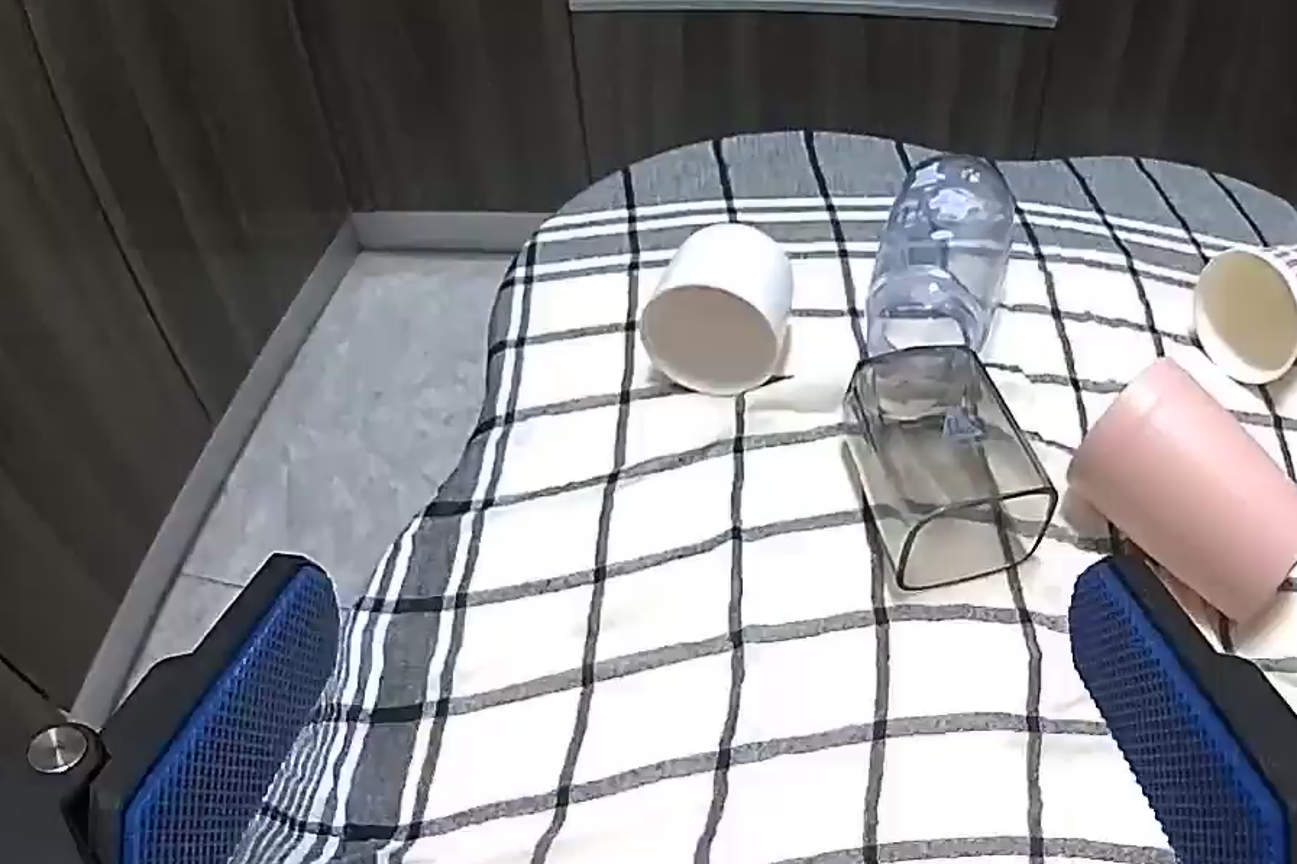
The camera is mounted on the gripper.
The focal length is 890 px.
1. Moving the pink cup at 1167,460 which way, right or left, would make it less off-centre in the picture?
Left
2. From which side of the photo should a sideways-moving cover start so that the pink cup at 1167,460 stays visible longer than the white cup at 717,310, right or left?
Left
